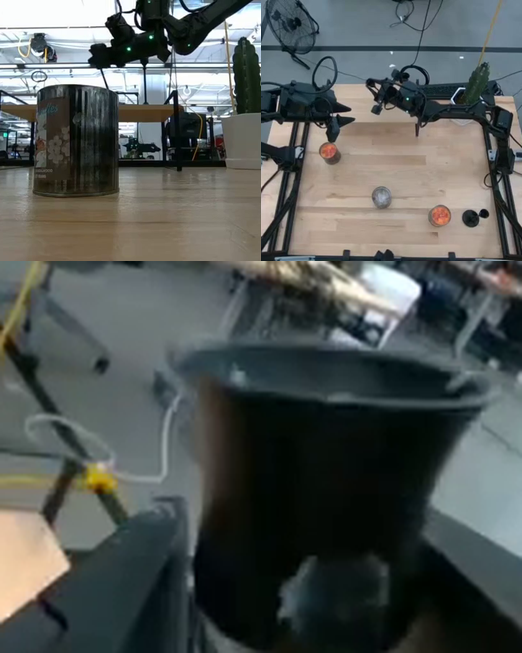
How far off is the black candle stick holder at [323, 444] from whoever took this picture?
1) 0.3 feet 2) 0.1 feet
1) 0.3 feet
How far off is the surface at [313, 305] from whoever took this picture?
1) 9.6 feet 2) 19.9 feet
1) 9.6 feet
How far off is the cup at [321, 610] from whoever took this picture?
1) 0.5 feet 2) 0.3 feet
2) 0.3 feet
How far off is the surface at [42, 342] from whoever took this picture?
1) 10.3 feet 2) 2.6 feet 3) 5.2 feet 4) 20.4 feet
1) 10.3 feet
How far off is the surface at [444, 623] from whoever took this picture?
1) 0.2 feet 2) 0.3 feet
2) 0.3 feet
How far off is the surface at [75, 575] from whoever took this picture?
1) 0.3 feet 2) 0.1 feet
1) 0.3 feet
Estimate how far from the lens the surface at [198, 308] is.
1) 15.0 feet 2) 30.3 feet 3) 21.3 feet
1) 15.0 feet
